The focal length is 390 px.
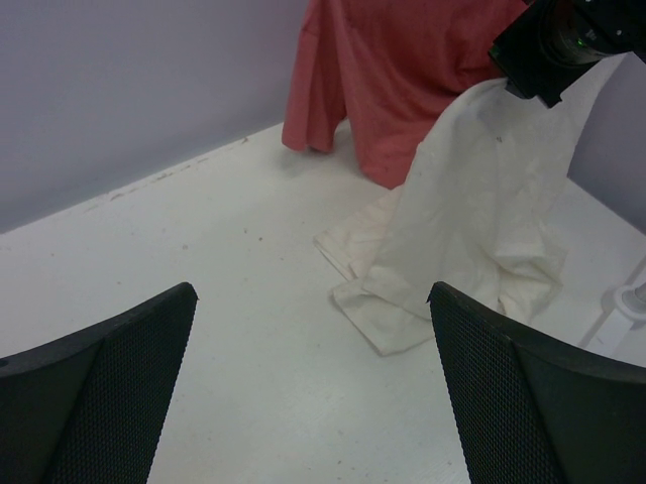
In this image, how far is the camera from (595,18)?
0.780 ft

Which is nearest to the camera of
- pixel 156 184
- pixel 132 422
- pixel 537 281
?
pixel 132 422

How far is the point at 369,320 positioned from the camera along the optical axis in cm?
52.9

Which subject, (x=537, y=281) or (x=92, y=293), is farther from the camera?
(x=537, y=281)

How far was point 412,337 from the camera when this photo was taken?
1.706 ft

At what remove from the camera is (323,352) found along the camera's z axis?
50.0 centimetres

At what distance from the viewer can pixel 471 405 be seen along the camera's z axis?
11.0 cm

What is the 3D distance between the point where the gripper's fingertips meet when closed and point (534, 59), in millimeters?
315

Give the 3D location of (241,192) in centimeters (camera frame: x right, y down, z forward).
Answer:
(-14.3, -8.6, 64.0)

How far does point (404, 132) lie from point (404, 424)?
49.5 centimetres

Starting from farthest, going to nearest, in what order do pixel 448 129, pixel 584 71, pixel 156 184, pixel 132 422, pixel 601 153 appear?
pixel 601 153 → pixel 156 184 → pixel 448 129 → pixel 584 71 → pixel 132 422

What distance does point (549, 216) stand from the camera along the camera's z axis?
2.166 ft

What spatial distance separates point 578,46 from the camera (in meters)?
0.259

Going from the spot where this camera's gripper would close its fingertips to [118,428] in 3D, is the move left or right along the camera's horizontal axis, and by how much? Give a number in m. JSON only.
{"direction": "left", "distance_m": 0.044}

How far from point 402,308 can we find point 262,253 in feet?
0.701

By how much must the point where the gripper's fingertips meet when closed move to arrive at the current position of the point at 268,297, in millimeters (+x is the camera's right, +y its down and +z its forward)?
(-74, 48, 389)

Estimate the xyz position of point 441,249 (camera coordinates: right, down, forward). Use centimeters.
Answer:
(14.1, 0.6, 49.5)

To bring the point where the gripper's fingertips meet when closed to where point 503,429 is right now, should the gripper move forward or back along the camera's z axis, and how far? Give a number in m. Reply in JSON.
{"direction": "back", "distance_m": 0.058}

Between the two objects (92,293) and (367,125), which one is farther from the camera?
(367,125)

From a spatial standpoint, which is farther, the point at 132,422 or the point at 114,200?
the point at 114,200

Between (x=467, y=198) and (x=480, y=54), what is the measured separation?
366 millimetres

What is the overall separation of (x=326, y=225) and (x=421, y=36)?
32.6 centimetres

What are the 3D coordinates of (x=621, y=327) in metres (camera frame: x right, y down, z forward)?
(0.398, 0.112, 0.531)

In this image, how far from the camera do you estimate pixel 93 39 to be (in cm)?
48.9

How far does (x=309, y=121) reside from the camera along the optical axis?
1.978 ft

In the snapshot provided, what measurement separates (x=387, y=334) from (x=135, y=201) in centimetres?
43.4

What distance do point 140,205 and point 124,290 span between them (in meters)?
0.150
